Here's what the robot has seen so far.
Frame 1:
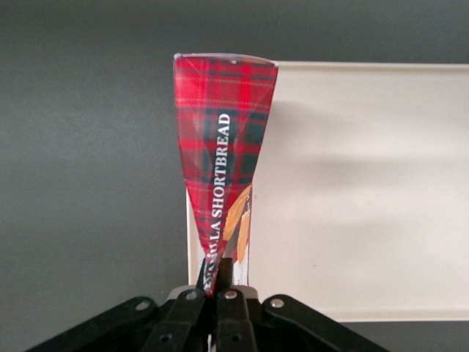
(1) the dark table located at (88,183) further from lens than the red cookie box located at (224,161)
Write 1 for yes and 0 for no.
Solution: 1
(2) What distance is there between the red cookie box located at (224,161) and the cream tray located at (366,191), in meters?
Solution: 0.224 m
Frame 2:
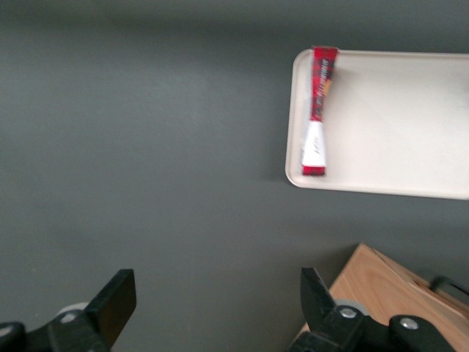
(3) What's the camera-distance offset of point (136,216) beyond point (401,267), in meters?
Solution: 0.082 m
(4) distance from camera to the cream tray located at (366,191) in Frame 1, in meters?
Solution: 0.288 m
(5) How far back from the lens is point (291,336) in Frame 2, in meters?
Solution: 0.623 m
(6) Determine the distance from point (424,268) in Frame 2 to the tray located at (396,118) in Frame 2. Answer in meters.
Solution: 0.310 m
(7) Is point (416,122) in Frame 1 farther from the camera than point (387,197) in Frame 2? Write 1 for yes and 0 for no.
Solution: 0
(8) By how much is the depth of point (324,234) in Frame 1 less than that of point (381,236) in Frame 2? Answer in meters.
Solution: 0.282 m
